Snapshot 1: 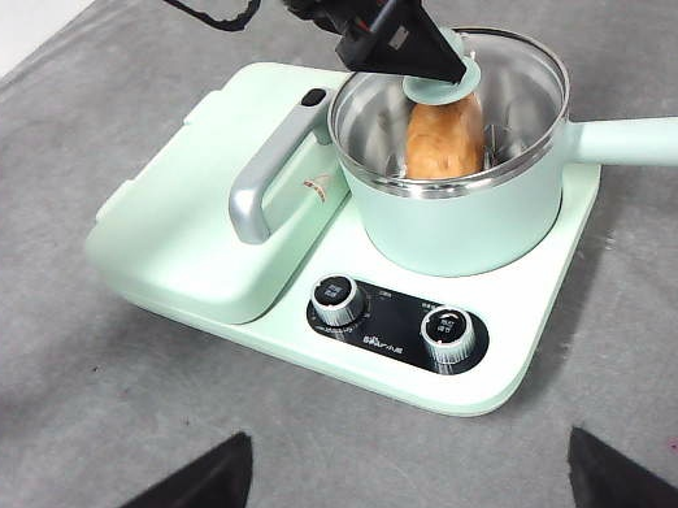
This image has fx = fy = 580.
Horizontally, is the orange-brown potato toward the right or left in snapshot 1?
Right.

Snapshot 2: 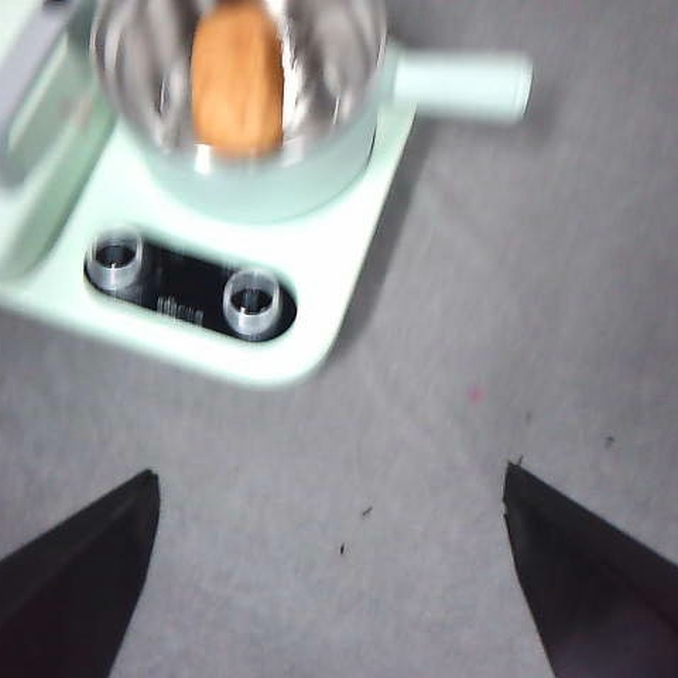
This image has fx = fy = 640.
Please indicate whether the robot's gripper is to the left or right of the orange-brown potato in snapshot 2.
Right.

